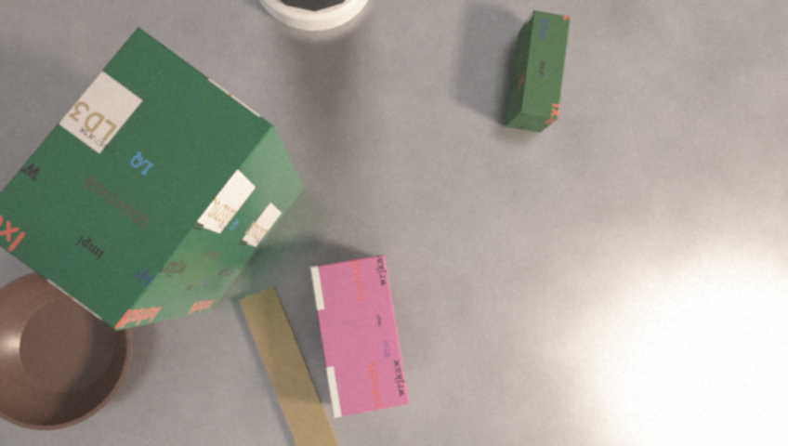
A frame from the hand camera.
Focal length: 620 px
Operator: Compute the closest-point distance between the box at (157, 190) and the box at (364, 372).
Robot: 3.9cm.
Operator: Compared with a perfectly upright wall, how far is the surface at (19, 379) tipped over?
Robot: 45°.
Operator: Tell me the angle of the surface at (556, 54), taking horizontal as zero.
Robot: 0°.
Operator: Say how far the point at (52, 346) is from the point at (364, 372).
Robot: 20.8cm.
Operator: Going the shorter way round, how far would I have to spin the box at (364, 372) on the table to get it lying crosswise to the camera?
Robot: 80°.
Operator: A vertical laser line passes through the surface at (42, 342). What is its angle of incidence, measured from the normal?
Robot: 0°.
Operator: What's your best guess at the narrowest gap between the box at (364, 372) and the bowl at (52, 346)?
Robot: 11.7cm.
